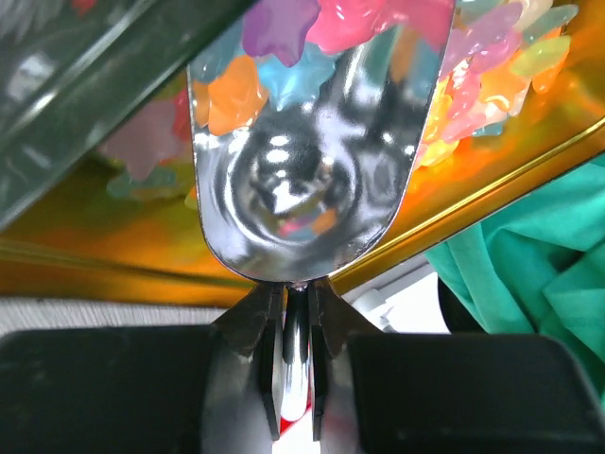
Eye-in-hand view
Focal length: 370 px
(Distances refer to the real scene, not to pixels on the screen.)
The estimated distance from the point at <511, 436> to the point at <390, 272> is 48.2 centimeters.
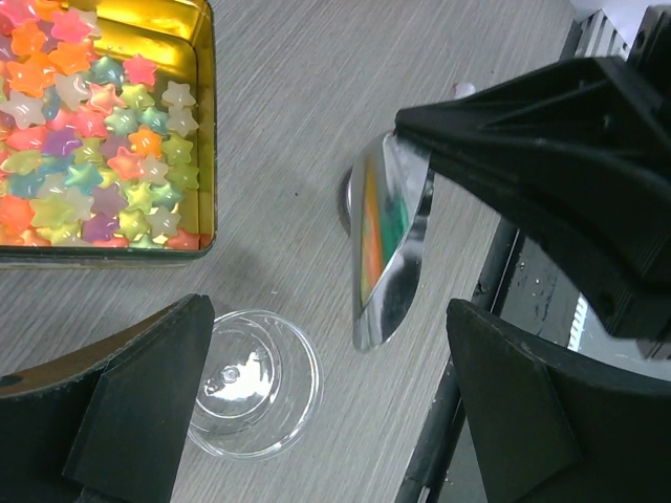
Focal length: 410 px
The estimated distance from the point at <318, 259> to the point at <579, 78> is 21.9 centimeters.
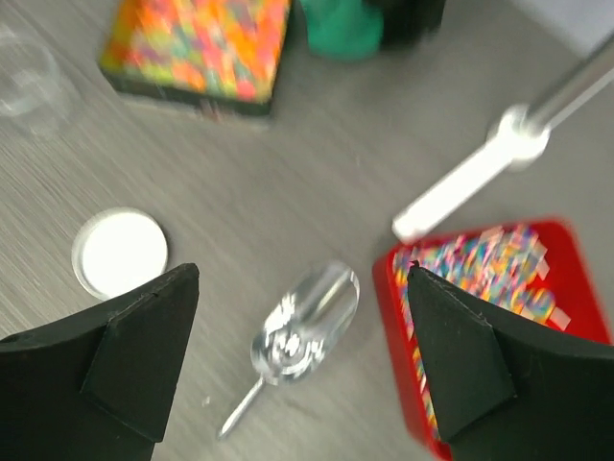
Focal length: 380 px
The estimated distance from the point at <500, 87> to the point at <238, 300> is 39.3 centimeters.
